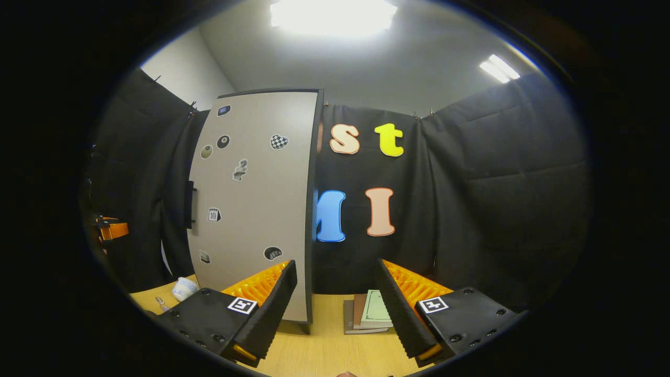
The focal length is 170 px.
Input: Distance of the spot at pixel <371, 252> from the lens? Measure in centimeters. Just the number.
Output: 85.4
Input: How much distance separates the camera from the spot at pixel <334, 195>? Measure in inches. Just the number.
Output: 35.2
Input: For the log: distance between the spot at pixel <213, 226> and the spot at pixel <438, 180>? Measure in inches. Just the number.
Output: 38.7
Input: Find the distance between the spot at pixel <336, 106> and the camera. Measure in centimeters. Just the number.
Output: 107.7
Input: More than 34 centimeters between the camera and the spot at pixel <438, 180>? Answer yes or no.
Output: yes
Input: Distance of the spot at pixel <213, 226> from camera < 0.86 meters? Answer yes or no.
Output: yes
